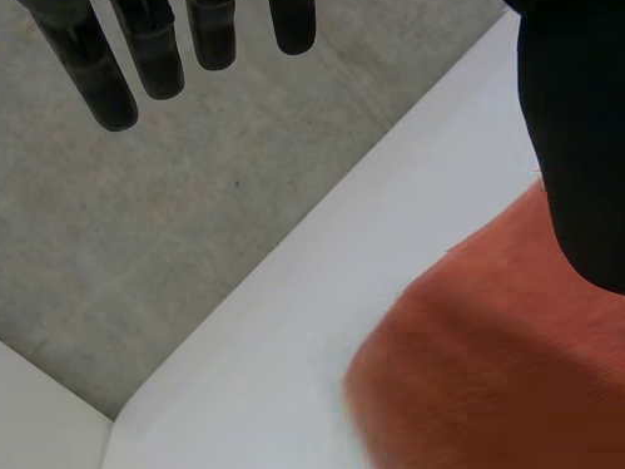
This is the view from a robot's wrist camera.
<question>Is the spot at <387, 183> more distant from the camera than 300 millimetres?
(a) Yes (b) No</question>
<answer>(a) Yes</answer>
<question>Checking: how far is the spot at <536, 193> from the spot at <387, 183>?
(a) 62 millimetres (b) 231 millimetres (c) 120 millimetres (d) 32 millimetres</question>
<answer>(b) 231 millimetres</answer>
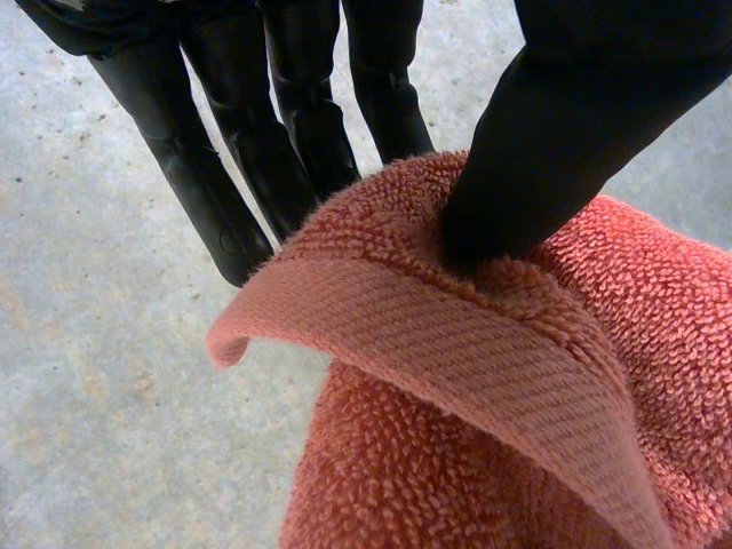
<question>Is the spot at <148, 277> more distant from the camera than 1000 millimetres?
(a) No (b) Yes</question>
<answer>(a) No</answer>
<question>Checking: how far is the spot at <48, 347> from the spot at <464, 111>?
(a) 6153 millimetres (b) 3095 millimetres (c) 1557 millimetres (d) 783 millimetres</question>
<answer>(d) 783 millimetres</answer>
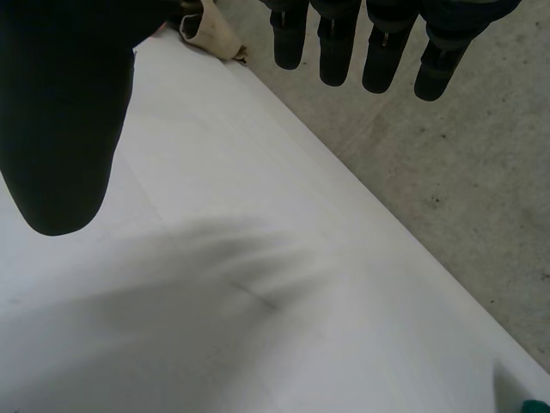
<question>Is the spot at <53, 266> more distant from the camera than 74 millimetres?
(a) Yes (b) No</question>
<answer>(a) Yes</answer>
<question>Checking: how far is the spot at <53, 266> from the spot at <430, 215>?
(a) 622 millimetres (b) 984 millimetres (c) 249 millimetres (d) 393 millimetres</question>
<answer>(a) 622 millimetres</answer>
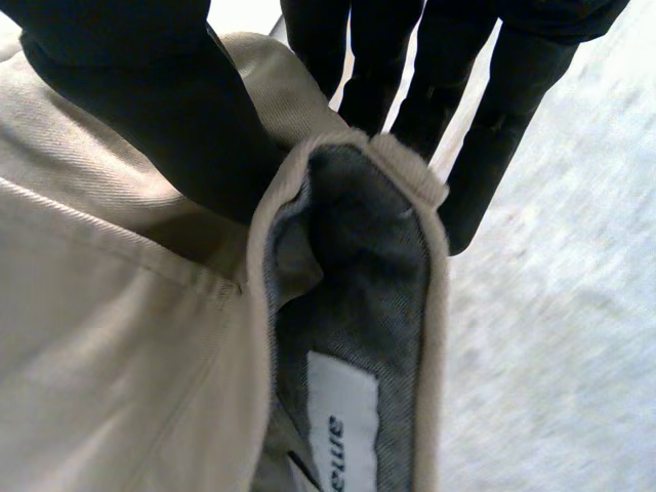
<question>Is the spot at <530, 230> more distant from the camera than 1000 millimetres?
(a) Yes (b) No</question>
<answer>(b) No</answer>
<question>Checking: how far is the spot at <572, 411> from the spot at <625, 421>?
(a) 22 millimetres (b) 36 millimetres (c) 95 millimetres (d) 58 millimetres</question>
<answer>(d) 58 millimetres</answer>
